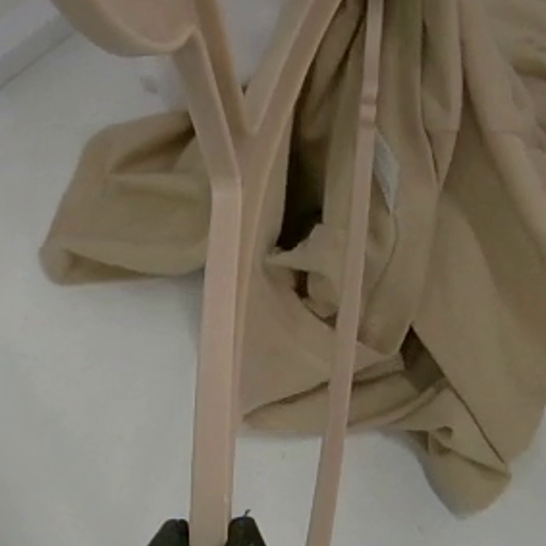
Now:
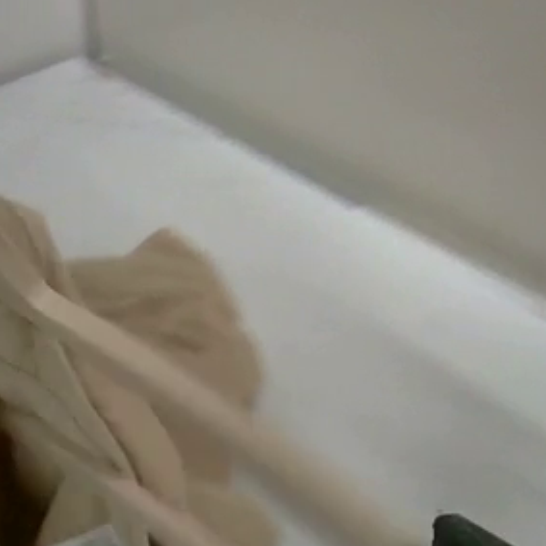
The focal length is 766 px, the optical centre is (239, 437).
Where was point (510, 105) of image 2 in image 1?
out of view
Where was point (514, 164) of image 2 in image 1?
out of view
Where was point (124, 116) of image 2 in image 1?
out of view
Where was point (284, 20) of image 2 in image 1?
out of view
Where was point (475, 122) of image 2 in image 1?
out of view
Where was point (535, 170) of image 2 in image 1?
out of view
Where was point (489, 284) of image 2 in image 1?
out of view
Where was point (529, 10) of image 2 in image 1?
out of view
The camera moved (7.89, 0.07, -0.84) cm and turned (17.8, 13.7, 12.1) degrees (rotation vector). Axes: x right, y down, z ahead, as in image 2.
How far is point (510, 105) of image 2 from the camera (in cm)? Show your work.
In image 1: out of view, so can't triangulate
Depth ≈ 57.9 cm
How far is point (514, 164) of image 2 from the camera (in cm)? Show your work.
In image 1: out of view, so can't triangulate
Depth ≈ 60.5 cm
